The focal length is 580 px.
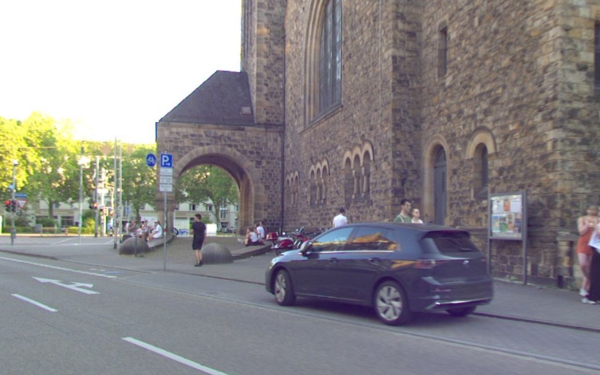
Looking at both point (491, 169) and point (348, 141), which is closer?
point (491, 169)

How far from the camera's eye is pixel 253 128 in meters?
33.4

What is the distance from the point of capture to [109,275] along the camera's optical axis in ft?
57.2

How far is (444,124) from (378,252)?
9.35m

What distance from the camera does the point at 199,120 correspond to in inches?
1303

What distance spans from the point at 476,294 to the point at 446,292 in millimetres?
579

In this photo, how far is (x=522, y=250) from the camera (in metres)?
12.9

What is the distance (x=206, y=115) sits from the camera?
110 feet

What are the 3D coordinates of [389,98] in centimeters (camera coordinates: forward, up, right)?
(1828, 273, 287)

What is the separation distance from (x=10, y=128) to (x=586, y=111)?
79364 millimetres

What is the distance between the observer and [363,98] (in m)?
20.8

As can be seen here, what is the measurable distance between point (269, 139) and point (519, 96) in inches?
842

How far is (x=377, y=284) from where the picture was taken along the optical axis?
8343mm

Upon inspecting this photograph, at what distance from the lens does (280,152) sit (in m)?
33.8

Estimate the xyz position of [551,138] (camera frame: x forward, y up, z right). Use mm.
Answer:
(12209, 1013, 5386)

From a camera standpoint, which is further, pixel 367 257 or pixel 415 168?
pixel 415 168

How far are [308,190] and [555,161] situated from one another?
16.6 m

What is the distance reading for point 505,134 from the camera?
1392 centimetres

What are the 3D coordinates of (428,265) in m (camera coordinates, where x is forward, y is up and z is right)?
(7.76, -1.04, 1.76)

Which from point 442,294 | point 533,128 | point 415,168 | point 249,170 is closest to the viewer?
point 442,294

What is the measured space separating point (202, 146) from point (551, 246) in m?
23.7

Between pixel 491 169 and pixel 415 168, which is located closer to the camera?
pixel 491 169

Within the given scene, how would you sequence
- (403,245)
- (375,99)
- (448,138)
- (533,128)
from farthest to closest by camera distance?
(375,99) > (448,138) > (533,128) > (403,245)
